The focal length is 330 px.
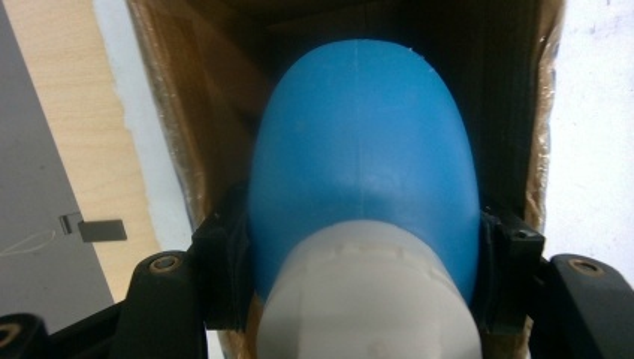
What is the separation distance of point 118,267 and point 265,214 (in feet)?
1.033

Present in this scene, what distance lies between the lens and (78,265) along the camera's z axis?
3.509ft

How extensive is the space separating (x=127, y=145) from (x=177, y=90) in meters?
0.228

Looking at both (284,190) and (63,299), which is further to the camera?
(63,299)

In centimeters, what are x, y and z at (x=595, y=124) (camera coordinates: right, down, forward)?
(20.3, -4.0, 23.4)

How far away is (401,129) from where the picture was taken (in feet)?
0.238

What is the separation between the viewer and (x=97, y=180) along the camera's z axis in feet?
0.959

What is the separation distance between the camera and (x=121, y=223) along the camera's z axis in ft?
0.996

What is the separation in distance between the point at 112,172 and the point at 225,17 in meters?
0.222

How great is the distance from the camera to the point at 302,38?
227 mm

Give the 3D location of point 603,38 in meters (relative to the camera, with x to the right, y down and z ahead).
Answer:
(0.193, -0.096, 0.218)

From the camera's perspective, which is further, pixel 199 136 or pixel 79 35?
pixel 79 35

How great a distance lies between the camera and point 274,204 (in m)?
0.075

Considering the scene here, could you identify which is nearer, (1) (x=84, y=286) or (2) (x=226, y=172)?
(2) (x=226, y=172)

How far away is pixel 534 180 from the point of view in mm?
85

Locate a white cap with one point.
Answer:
(365, 298)

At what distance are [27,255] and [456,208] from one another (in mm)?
1428

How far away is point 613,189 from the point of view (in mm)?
247
